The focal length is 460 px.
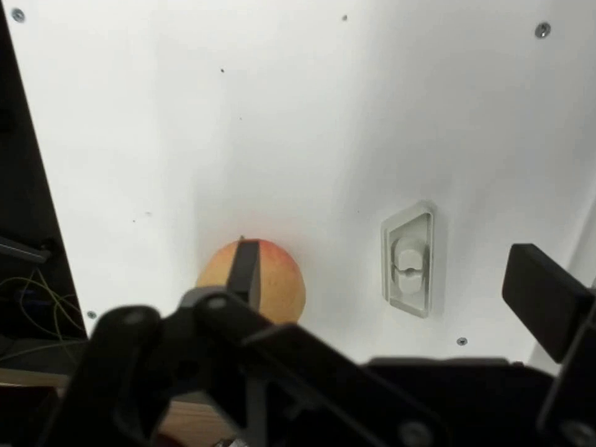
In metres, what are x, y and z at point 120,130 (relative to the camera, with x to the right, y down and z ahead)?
(-0.113, -0.059, 0.290)

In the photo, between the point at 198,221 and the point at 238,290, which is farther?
the point at 198,221

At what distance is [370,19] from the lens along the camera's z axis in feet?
0.818

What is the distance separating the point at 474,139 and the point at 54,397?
52.7 centimetres

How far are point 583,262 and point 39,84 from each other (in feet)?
1.205

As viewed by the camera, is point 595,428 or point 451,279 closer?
point 595,428

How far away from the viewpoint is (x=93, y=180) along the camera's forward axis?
30.9 centimetres

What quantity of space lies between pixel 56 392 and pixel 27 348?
0.954 m

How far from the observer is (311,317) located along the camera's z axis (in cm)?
34.5

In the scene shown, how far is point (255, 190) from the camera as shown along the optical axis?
0.985ft

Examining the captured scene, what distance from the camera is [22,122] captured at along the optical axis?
1104mm

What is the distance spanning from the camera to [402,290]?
1.071 feet

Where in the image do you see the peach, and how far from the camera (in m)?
[281, 279], 0.280 m

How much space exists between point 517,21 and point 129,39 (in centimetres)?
21.6

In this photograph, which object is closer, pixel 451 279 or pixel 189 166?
pixel 189 166

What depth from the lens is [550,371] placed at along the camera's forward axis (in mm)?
346

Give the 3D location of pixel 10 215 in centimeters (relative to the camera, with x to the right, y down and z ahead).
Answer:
(-77.2, -2.2, 122.5)

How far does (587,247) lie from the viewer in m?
0.298
